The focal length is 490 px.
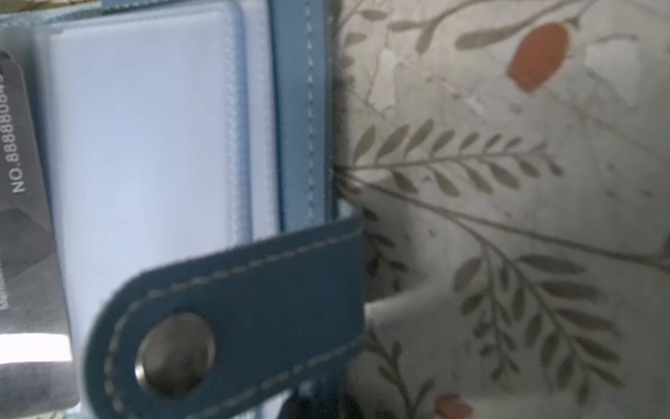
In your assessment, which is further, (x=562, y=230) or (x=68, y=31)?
(x=68, y=31)

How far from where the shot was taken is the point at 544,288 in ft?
0.28

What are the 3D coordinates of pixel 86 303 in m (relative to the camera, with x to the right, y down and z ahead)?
(-0.057, 0.019, 0.113)

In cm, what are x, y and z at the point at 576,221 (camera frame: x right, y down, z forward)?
(3.9, 0.1, 8.1)

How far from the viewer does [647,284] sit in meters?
0.08

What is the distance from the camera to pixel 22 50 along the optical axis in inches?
4.35

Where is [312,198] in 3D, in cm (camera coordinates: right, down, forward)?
(-0.4, -0.2, 9.1)

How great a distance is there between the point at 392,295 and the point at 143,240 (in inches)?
2.07

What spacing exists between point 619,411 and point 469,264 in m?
0.03

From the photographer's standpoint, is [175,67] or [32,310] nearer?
[175,67]

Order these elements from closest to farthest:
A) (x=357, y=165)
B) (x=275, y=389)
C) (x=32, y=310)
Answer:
(x=275, y=389) < (x=357, y=165) < (x=32, y=310)

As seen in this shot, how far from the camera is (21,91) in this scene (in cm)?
10.7

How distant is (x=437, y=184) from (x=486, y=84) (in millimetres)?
19

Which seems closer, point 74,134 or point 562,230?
point 562,230

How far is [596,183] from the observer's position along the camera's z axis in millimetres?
78

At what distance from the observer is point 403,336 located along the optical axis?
97mm

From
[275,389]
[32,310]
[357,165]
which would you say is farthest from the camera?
[32,310]

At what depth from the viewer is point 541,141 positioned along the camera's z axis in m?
0.08

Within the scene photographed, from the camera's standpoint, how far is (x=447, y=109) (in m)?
0.09

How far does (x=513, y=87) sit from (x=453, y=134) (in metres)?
0.01

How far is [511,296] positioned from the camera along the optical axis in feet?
0.28

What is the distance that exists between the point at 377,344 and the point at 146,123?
62 millimetres

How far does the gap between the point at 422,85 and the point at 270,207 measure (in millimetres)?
35
